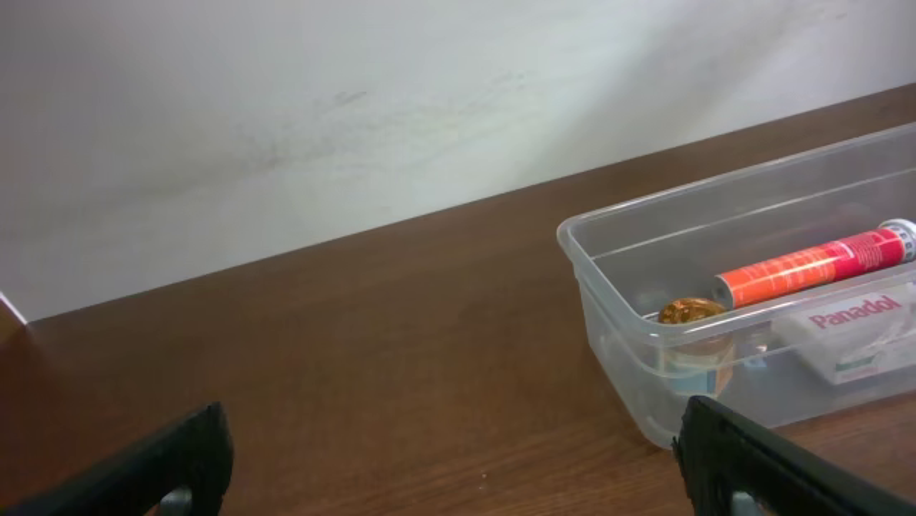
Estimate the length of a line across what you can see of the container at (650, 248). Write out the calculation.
True size ≈ 16.0 cm
Edges: (734, 173), (800, 419)
Apparent size = √((800 − 734)² + (419 − 173)²) = 255 px
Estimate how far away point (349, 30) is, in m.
0.518
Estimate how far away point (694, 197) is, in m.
0.318
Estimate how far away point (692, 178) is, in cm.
54.2
